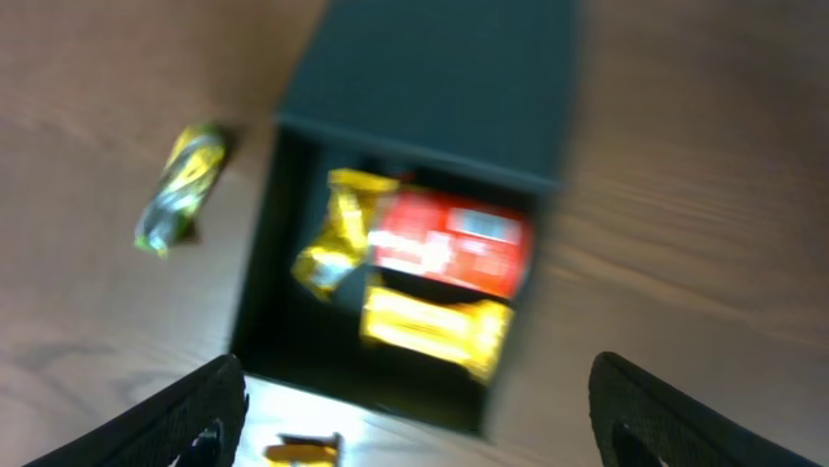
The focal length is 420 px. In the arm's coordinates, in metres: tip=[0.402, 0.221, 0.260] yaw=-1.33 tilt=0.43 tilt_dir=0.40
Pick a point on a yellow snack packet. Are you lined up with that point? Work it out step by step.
Yellow snack packet: at (456, 332)
Going straight down, the gripper lands at: (432, 278)
Offset right in the picture ≈ 0.019 m
Offset up in the picture ≈ -0.044 m
Picture right, in the arm's axes = (cos(yaw), sin(yaw)) = (cos(-1.33), sin(-1.33)) = (0.238, -0.971)
Picture up, in the arm's axes = (-sin(yaw), cos(yaw)) = (0.971, 0.238)
Move = offset right × picture right + offset up × picture up = 0.019 × (0.238, -0.971) + (-0.044) × (0.971, 0.238) = (-0.038, -0.029) m
New position = tip + move = (0.402, 0.221) + (-0.038, -0.029) = (0.364, 0.192) m
Length of the move = √((-0.038)² + (-0.029)²) = 0.048 m
Lined up (within 0.02 m)? 0.048 ≥ 0.02, so no
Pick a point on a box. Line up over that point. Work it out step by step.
Box: at (430, 92)
Going straight down, the gripper lands at: (432, 278)
Offset right in the picture ≈ -0.002 m
Offset up in the picture ≈ 0.131 m
Picture right, in the arm's axes = (cos(yaw), sin(yaw)) = (cos(-1.33), sin(-1.33)) = (0.238, -0.971)
Picture up, in the arm's axes = (-sin(yaw), cos(yaw)) = (0.971, 0.238)
Move = offset right × picture right + offset up × picture up = -0.002 × (0.238, -0.971) + 0.131 × (0.971, 0.238) = (0.127, 0.033) m
New position = tip + move = (0.402, 0.221) + (0.127, 0.033) = (0.529, 0.254) m
Length of the move = √(0.127² + 0.033²) = 0.131 m
Lined up before the move (within 0.02 m)? 0.131 ≥ 0.02, so no
